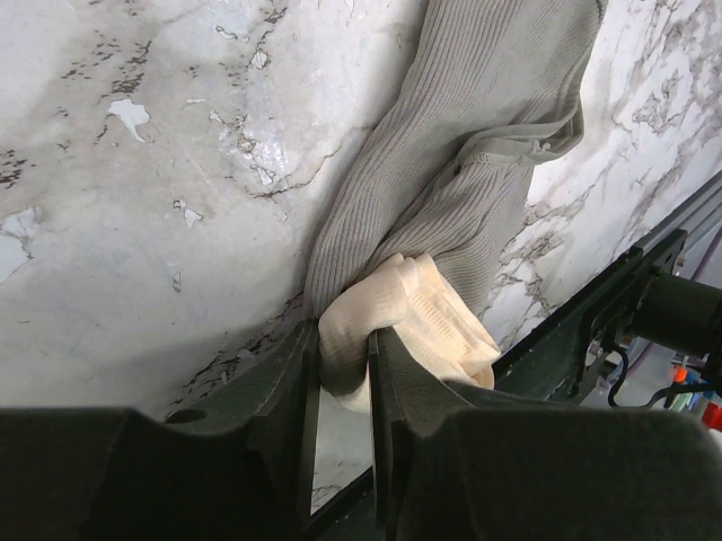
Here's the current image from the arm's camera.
Quick check: how far is the point at [639, 308] from the point at [124, 238]? Use a full sentence. The 3D distance between the point at [639, 308] and the point at [124, 238] comes to 404 millimeters.
Give me the range from the camera to the point at [533, 239]. Use a full sentence. The point at [533, 239] appears at a camera distance of 245 millimeters.
Tell me the distance between the camera and the point at [425, 150]. Use a full sentence. The distance between the lens and the point at [425, 150] is 158 millimeters.
Could you estimate how far the point at [124, 238] is from the camera? Use a full sentence. The range from the camera to the point at [124, 238] is 106 millimeters.
Quick one: the point at [249, 138] or the point at [454, 346], which is farther out from the camera? Use a full sentence. Between the point at [454, 346] and the point at [249, 138], the one lying at greater depth is the point at [454, 346].
Depth of the point at [639, 308] from the viewer? Use a full sentence. The camera is separated from the point at [639, 308] by 380 millimeters.
